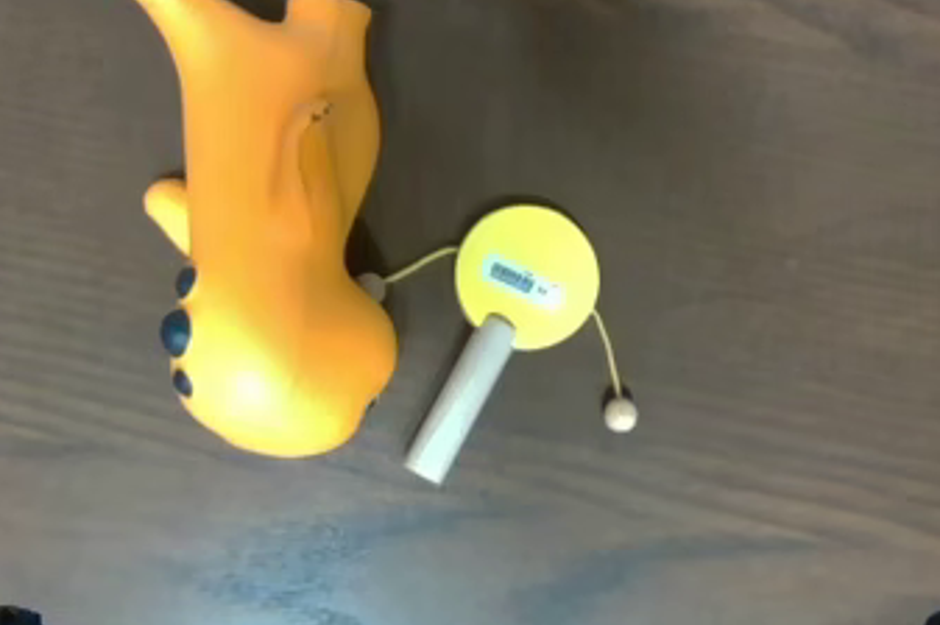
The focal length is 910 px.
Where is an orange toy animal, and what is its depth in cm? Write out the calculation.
Location: (277, 333)
Edge pixels: (246, 14), (282, 456)
Size in pixels = √((282 - 246)² + (456 - 14)²) = 443 px
Real size ≈ 13.0 cm
Depth = focal length · real size / size in pixels = 910 · 13.0 / 443 = 26.7 cm
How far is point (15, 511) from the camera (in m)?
0.307
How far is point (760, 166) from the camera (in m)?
0.331
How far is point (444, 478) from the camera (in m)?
0.317
